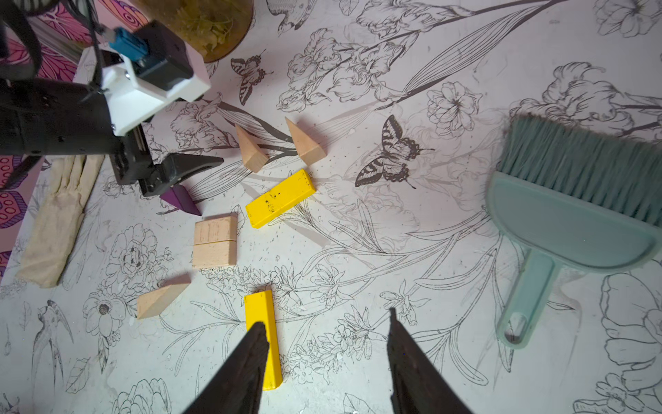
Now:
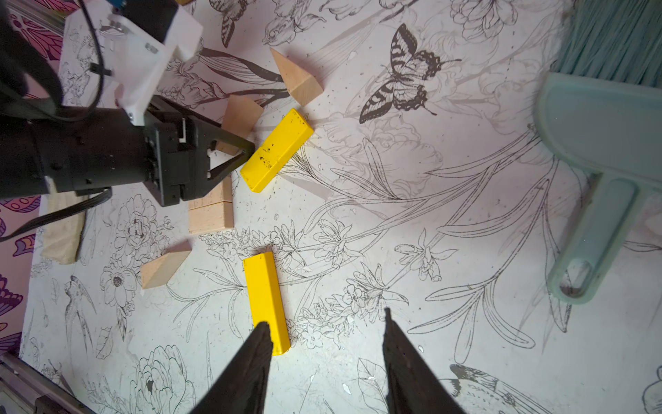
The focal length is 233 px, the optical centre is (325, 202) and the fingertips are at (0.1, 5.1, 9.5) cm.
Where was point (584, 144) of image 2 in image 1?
[519, 226]
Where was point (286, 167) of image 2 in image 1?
[290, 215]
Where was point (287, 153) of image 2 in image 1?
[291, 202]
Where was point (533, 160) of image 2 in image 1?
[486, 233]
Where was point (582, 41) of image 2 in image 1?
[516, 153]
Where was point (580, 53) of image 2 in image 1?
[515, 161]
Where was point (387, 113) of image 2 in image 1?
[377, 181]
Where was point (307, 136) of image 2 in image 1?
[310, 192]
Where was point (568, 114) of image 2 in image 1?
[508, 202]
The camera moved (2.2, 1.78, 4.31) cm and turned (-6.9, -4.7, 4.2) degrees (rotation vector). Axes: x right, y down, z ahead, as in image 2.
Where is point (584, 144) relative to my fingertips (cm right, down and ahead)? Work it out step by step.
Match in image 1: (519, 226)
Lens distortion: small, but non-square pixels can throw off triangulation
Depth by eye ≈ 15.5 cm
Right of the camera ≈ 17.3 cm
Down from the camera ≈ -3.6 cm
From the fingertips = (right, down, depth) − fingertips = (17.3, -3.6, 15.5) − (0.1, 5.1, 9.5) = (17.2, -8.7, 6.0) cm
Between the fingers? no
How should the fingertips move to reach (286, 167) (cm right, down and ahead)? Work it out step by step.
Match in image 1: (290, 215)
Lens distortion: small
With the camera's turn undone = (290, 215) rotated by (6.9, 4.7, -4.2) degrees = (309, 189)
Parallax in x = 309 − 286 = 23 px
Pixels from centre = 309 − 325 = -16 px
Depth = (focal length × move right − pixels from centre × move ahead) / parallax = (233 × 2.2 − (-16) × 4.31) / 23 = (512.6 − (-68.96)) / 23 = 581.56 / 23 = 25.3 cm
Right of the camera ≈ -4.2 cm
Down from the camera ≈ -3.5 cm
From the fingertips = (right, down, depth) − fingertips = (-4.2, -3.5, 25.3) − (0.1, 5.1, 9.5) = (-4.3, -8.6, 15.8) cm
Between the fingers? no
